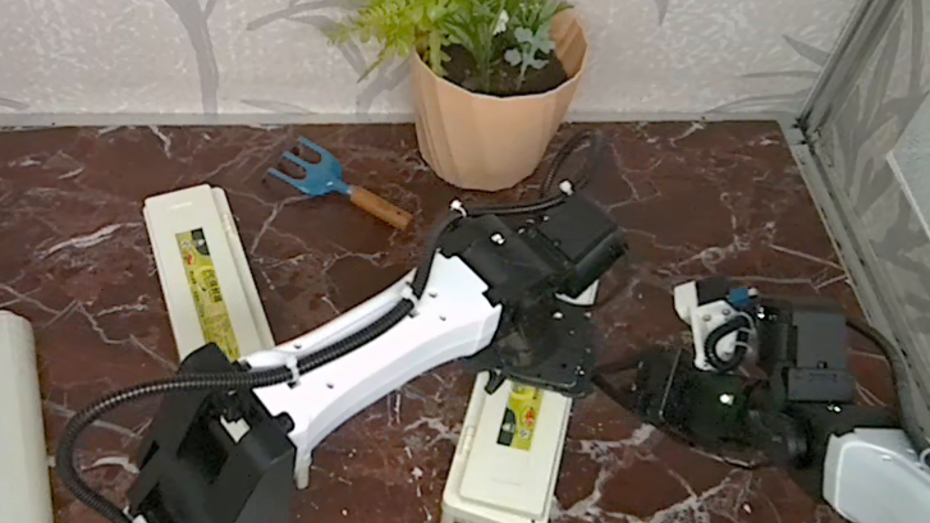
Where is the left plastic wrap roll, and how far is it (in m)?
(12, 468), 0.883 m
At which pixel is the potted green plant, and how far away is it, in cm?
(498, 81), 111.1 cm
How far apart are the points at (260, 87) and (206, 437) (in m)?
0.698
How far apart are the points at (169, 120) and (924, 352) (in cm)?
94.3
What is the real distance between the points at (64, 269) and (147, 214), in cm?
13.7
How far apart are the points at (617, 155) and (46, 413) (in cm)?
75.2
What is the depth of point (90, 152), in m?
1.204
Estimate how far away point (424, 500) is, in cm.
90.8
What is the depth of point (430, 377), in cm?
99.3
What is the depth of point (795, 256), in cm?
109.8
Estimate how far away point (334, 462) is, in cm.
93.4
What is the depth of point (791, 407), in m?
0.682
